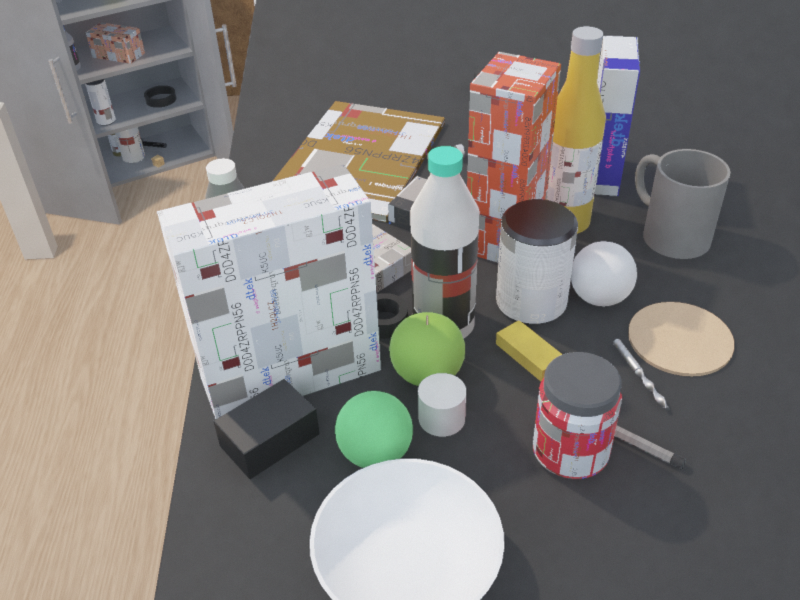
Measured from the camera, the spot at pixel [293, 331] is 75.9 centimeters away.
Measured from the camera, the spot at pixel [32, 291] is 220.7 centimeters away.
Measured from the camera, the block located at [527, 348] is 83.5 centimeters away.
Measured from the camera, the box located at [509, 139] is 84.9 centimeters away.
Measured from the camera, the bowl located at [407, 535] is 69.6 centimeters away.
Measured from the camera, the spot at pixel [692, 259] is 95.2 centimeters away.
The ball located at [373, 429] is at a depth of 70.8 centimeters.
